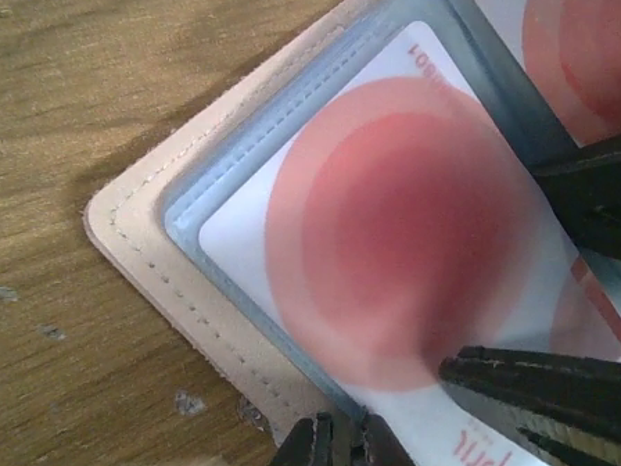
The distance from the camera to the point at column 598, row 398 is 67 millimeters.
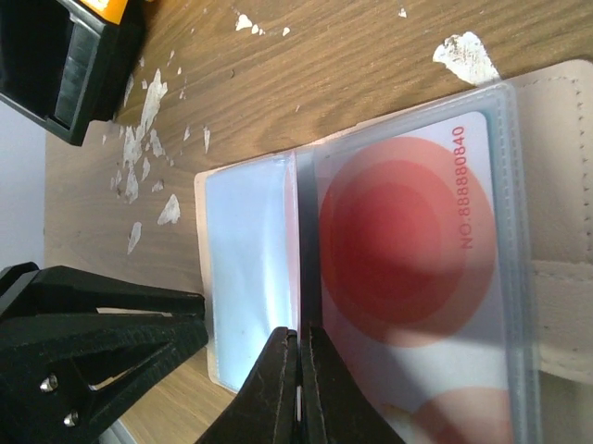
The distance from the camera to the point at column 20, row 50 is 262 millimeters.
